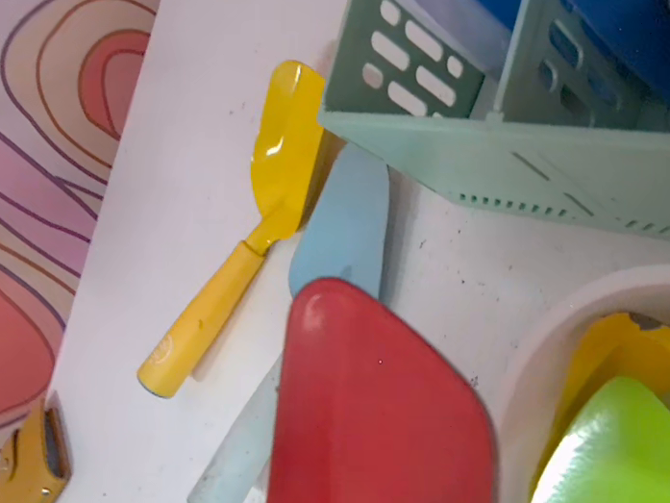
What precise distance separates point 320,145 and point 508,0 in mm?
167

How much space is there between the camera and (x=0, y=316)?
0.617 meters

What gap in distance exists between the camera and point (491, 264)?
11.12 inches

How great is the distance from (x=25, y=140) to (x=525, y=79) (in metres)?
0.524

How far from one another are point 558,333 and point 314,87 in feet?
0.749

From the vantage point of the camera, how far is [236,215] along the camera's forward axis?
0.440 m

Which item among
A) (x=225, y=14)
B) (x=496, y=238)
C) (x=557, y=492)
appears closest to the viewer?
(x=557, y=492)

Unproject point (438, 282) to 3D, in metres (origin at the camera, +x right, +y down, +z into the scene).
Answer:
(0.051, 0.014, 0.302)

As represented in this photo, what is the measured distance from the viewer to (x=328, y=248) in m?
0.350

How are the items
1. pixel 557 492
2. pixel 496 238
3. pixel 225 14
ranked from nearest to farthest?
pixel 557 492
pixel 496 238
pixel 225 14

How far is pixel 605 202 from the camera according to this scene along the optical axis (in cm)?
20.9

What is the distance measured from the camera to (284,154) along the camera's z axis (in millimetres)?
385

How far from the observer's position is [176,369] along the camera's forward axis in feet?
1.311

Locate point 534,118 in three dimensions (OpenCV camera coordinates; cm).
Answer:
(6.3, -3.8, 19.8)

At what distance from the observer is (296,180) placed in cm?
37.7

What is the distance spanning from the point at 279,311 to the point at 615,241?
204 mm

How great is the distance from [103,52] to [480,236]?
1.522 ft

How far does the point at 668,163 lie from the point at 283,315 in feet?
0.852

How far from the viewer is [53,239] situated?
633 millimetres

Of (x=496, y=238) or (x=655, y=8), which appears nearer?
(x=655, y=8)

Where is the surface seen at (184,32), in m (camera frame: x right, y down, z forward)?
(-0.113, -0.160, 0.556)

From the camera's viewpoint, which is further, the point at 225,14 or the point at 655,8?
the point at 225,14
